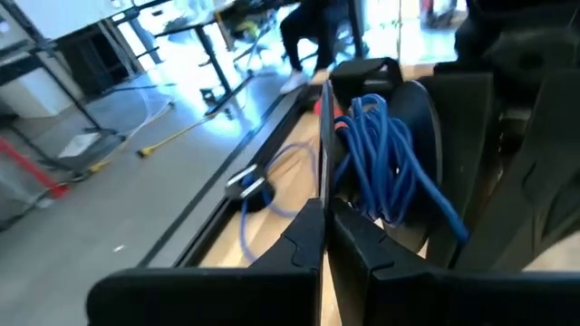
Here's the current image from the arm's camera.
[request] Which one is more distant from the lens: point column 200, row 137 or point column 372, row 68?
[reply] Point column 200, row 137.
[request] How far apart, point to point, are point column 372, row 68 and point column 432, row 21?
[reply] 3.355 meters.
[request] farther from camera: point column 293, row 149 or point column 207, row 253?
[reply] Point column 293, row 149.
